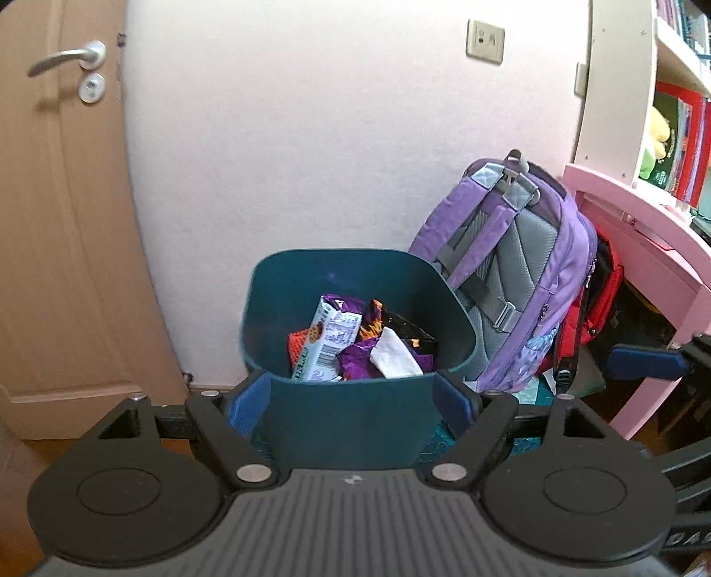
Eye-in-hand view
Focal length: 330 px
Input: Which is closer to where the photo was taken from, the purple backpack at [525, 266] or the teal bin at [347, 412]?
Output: Of the two, the purple backpack at [525, 266] and the teal bin at [347, 412], the one nearest the camera is the teal bin.
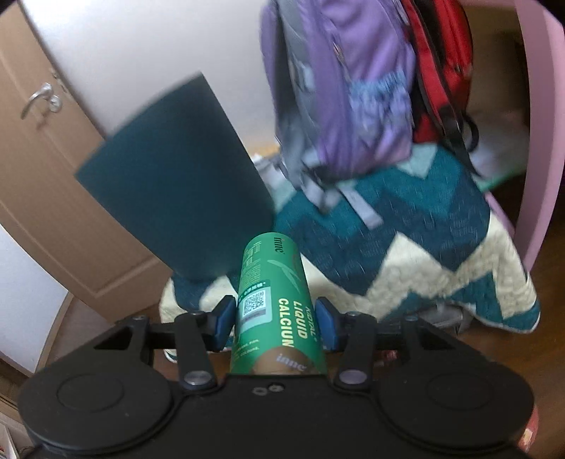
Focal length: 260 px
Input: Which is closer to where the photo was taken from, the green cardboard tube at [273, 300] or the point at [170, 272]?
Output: Of the two, the green cardboard tube at [273, 300] and the point at [170, 272], the one nearest the camera is the green cardboard tube at [273, 300].
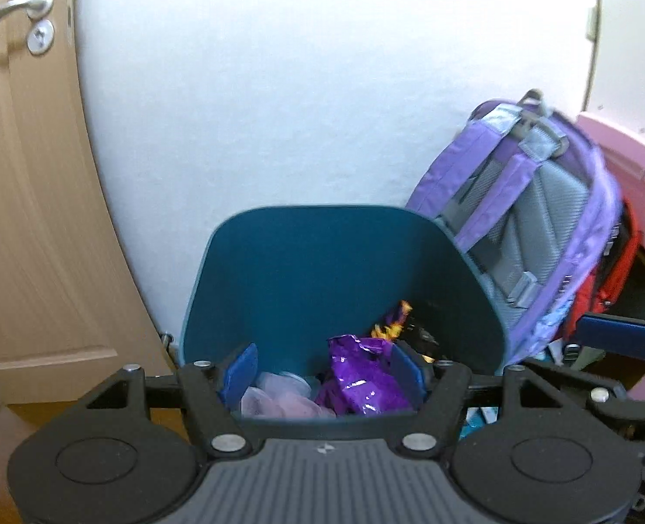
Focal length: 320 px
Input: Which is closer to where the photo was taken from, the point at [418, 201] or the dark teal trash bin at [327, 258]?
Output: Of the two, the point at [418, 201] and the dark teal trash bin at [327, 258], the one nearest the camera is the dark teal trash bin at [327, 258].
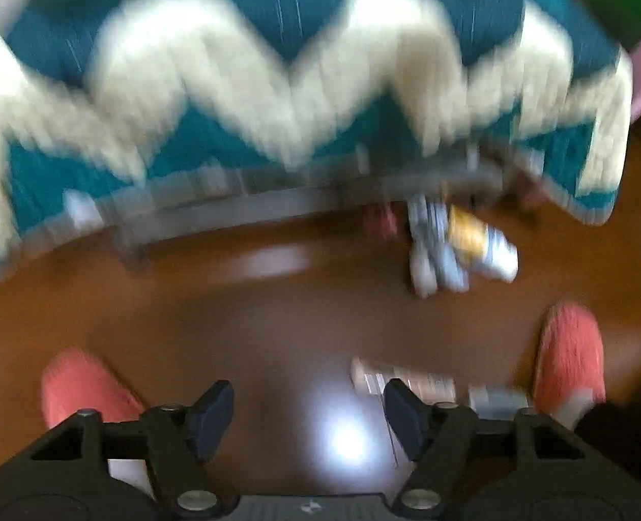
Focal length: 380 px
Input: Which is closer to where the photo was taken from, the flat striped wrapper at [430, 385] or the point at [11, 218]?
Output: Of the two, the flat striped wrapper at [430, 385] and the point at [11, 218], the one nearest the camera is the point at [11, 218].
